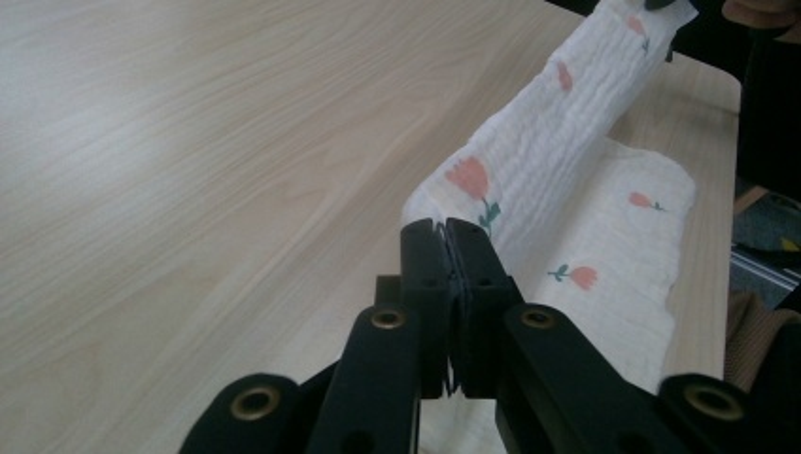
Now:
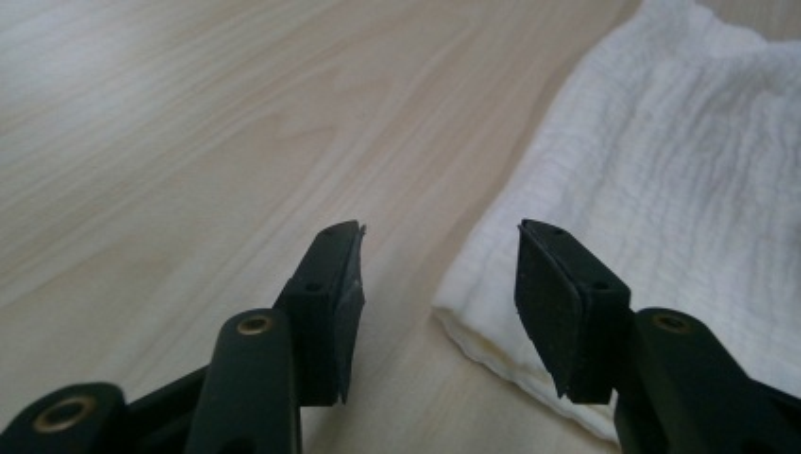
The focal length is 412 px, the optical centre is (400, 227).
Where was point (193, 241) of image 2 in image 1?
[230, 265]
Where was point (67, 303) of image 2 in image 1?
[151, 304]
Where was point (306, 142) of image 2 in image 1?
[305, 200]
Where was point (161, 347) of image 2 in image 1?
[210, 330]
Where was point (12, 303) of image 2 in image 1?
[118, 304]
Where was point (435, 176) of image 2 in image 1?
[394, 221]
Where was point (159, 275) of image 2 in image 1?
[208, 286]
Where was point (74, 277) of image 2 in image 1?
[155, 288]
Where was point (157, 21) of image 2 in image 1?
[203, 123]
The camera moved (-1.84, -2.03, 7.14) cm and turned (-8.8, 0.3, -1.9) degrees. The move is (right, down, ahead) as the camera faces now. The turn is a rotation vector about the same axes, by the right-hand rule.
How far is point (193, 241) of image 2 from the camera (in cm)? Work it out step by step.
Same point in image 1: (230, 265)
Lens distortion: small
With the camera's turn undone = (230, 265) rotated by (8.8, -0.3, 1.9) degrees = (228, 196)
Shift in y = 196 - 241 = -45 px
Pixels from centre = 196 - 227 = -31 px
Depth = (focal length × move down - pixels from centre × move ahead) / shift = (412 × (-2.03) - (-31) × 7.14) / (-45) = (-836.36 - (-221.34)) / (-45) = -615.02 / (-45) = 13.7 cm
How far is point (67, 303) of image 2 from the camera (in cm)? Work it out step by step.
Same point in image 1: (151, 304)
Lens distortion: small
With the camera's turn undone = (151, 304) rotated by (8.8, -0.3, 1.9) degrees = (150, 232)
Shift in x = 150 - 67 = 83 px
Pixels from centre = 150 - 400 = -250 px
Depth = (focal length × move right - pixels from centre × move ahead) / shift = (412 × (-1.84) - (-250) × 7.14) / 83 = (-758.08 - (-1785)) / 83 = 1026.92 / 83 = 12.4 cm
